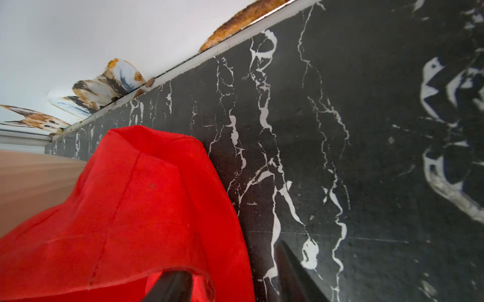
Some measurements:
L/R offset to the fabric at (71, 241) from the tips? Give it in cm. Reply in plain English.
The side-to-side move that centers the gripper on the fabric at (71, 241) is 8.3 cm left.
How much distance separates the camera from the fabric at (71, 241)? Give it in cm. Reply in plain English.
The distance between the camera and the fabric at (71, 241) comes out to 8.6 cm.
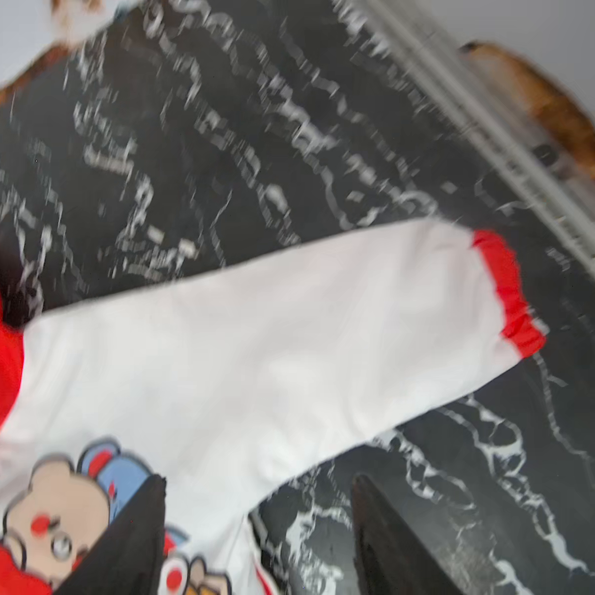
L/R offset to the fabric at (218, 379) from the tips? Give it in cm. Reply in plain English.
The side-to-side move that centers the gripper on the fabric at (218, 379) is 3.2 cm left.
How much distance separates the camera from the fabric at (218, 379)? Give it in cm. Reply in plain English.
The distance between the camera and the fabric at (218, 379) comes out to 25.0 cm.
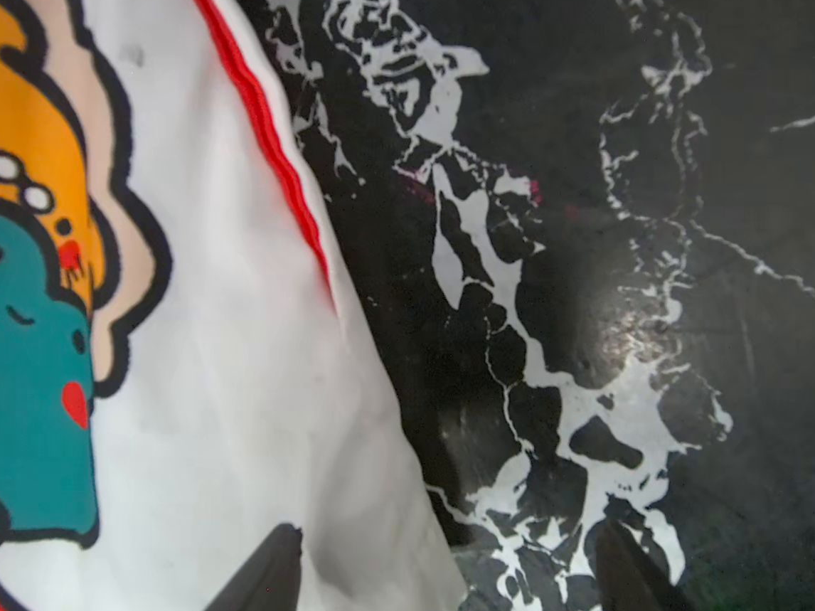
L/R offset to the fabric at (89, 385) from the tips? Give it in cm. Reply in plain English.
The side-to-side move that centers the gripper on the fabric is 7.3 cm left.
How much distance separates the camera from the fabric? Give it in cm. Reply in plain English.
The distance between the camera and the fabric comes out to 9.5 cm.
